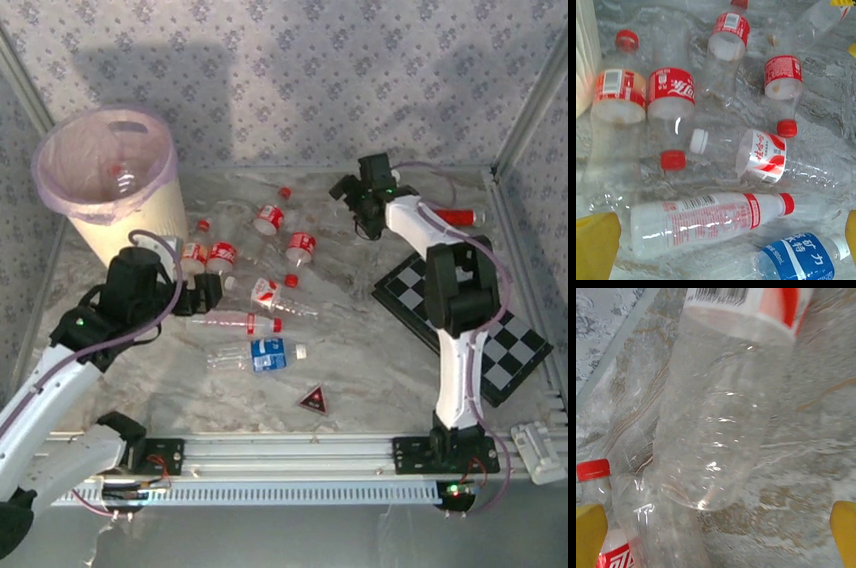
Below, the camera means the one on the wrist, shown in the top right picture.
The z-distance from the camera to the blue-labelled bottle seen at (797, 259) is 0.261 m.
The sideways and vertical offset from the gripper's axis to the blue-labelled bottle seen at (797, 259) is 0.075 m right and 0.165 m down.
Measured sideways from the fingers, the position of the white-labelled bottle seen at (707, 219) is 0.025 m left.
